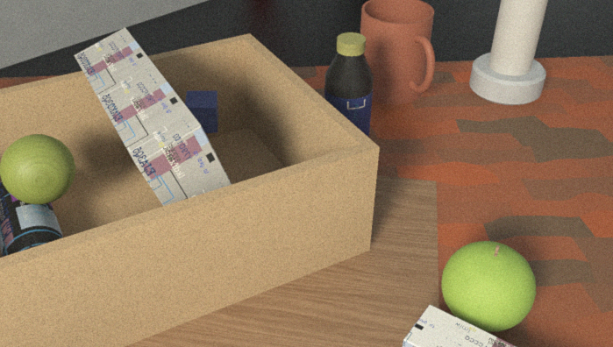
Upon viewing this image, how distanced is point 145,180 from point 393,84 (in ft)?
1.106

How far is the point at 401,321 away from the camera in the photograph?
1.776 feet

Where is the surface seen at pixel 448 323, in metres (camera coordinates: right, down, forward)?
(0.109, 0.115, 0.491)

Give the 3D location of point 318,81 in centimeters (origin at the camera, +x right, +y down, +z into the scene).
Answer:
(1.7, -12.9, 88.1)

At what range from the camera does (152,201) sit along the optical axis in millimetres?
660

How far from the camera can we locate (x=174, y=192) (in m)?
0.491

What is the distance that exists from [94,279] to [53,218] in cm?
14.2

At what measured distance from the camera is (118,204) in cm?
65.5

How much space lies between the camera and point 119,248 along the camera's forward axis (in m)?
0.458

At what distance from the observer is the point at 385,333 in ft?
1.741

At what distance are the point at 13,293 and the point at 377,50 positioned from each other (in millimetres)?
521

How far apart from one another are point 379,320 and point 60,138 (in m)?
0.378

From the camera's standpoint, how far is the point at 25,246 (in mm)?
527

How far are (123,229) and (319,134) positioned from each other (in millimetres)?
225

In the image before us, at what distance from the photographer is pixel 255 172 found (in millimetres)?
703

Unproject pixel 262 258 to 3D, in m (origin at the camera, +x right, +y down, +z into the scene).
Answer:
(-0.038, 0.073, 0.541)

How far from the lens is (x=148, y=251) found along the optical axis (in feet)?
1.552
